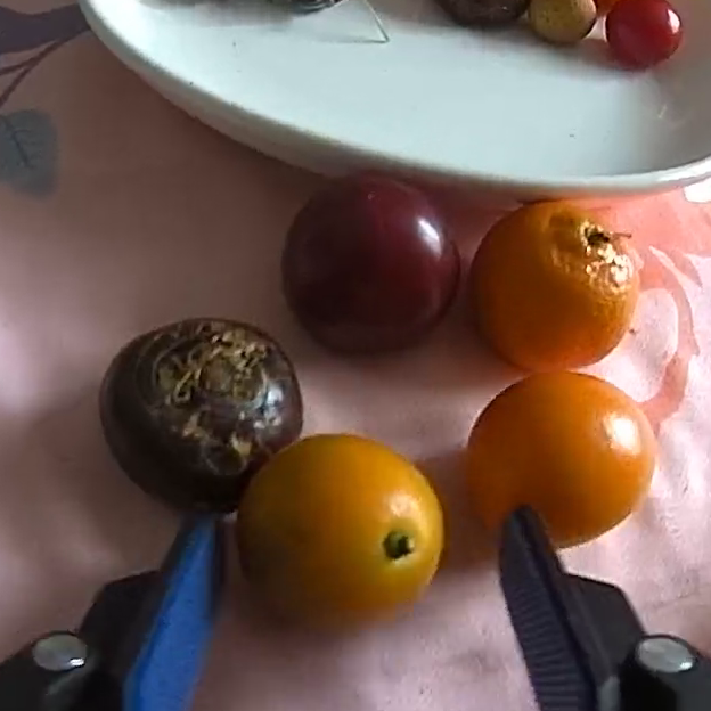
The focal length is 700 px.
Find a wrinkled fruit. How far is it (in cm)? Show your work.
Position in the image: (203, 397)
Edge pixels: (132, 480), (263, 332)
Span in pixels = √((263 - 132)² + (480 - 332)²) = 198 px
Real span ≈ 3.9 cm
Depth = focal length × real span / span in pixels = 700 × 3.9 / 198 = 13.8 cm
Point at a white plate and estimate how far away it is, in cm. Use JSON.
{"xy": [361, 83], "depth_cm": 21.3}
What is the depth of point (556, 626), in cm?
8.6
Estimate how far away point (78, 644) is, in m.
0.076
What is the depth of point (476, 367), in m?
0.163
